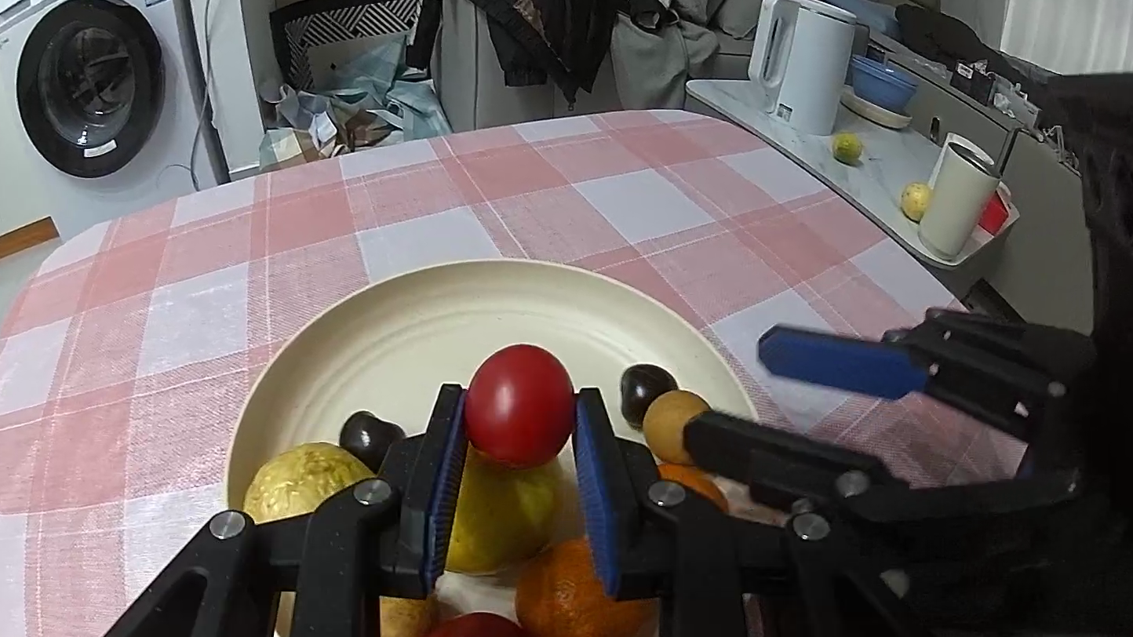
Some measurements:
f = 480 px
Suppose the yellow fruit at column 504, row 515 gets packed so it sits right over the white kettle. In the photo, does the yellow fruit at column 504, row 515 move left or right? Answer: right
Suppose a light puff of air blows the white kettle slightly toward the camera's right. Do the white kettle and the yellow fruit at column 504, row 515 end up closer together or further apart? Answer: further apart
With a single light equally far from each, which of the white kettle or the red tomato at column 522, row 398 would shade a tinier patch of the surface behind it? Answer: the red tomato
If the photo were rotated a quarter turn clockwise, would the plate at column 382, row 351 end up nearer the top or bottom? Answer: top
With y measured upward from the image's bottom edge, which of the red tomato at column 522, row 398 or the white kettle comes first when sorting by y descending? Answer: the white kettle
